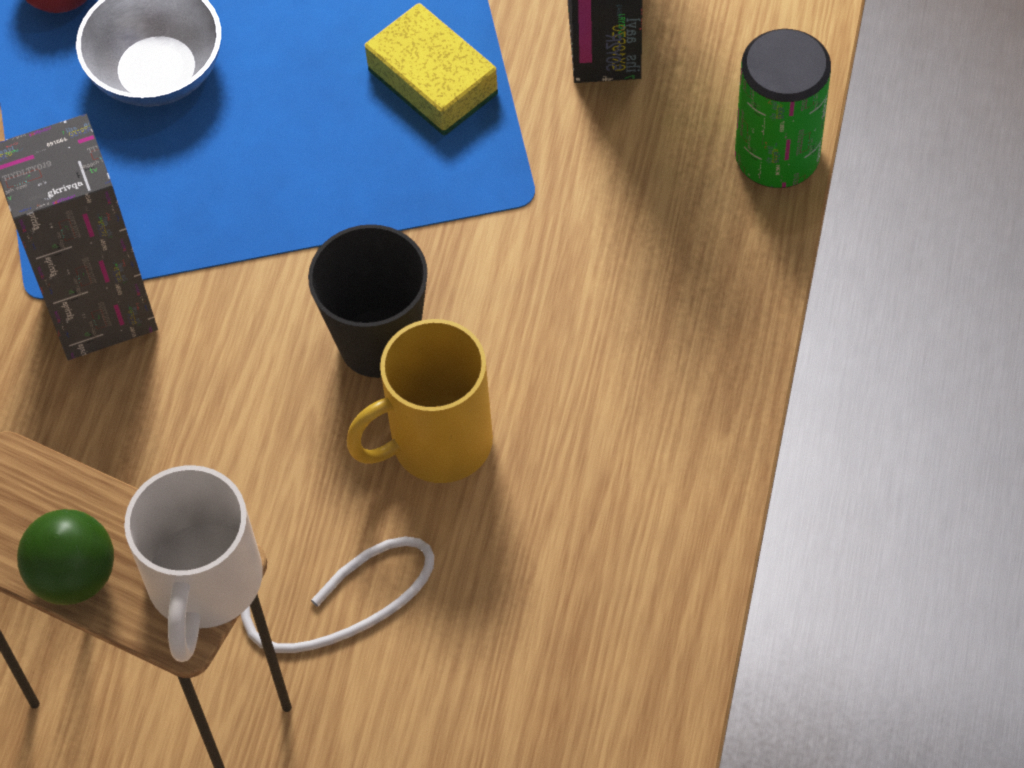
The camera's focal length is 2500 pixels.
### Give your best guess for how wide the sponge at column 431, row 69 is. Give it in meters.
roughly 0.07 m

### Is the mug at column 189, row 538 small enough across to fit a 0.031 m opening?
No.

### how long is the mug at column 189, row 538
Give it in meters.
Maybe 0.10 m.

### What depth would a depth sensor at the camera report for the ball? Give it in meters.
Somewhere near 1.45 m.

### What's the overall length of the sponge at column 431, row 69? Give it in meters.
Estimated 0.10 m.

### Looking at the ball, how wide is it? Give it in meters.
That'd be about 0.06 m.

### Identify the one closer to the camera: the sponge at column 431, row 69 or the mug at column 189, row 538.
Going with the mug.

